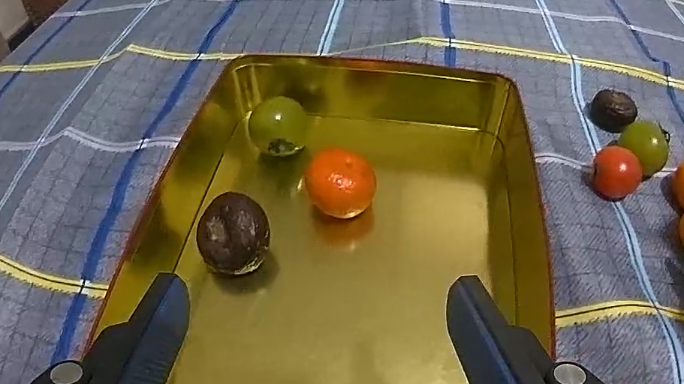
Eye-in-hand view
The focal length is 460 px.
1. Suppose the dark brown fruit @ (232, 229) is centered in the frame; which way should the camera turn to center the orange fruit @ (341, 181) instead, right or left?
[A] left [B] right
[B] right
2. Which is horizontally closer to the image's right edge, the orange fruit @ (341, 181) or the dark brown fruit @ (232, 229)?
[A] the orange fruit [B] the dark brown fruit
[A] the orange fruit
